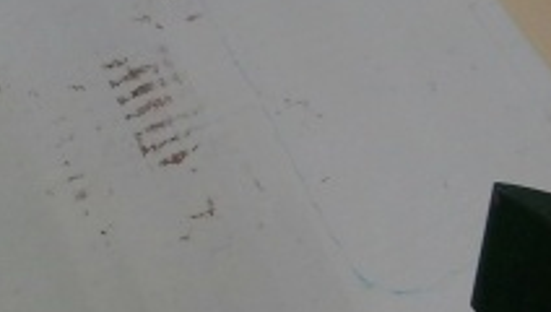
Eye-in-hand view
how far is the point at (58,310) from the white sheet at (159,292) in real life 5.0 cm
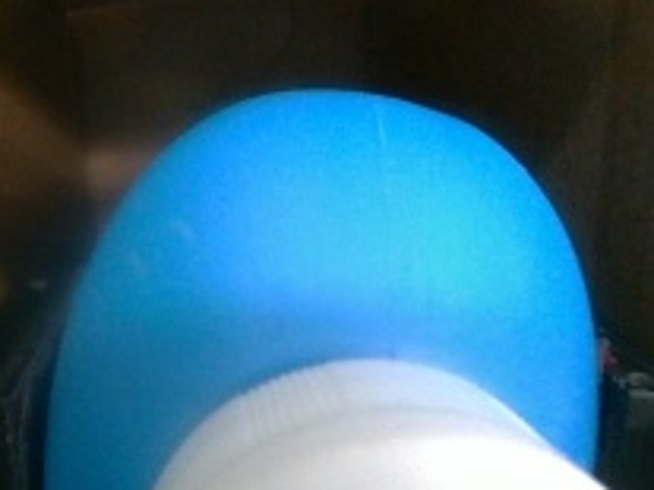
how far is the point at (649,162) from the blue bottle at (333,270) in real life 4.6 cm
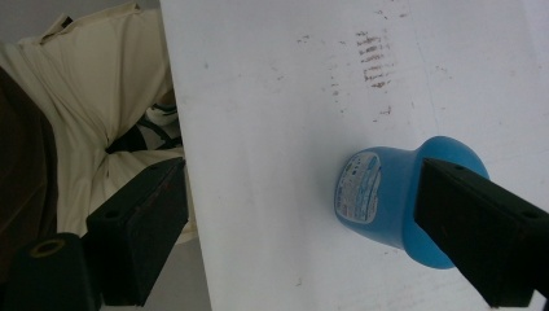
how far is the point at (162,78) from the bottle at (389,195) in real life 41.9 cm
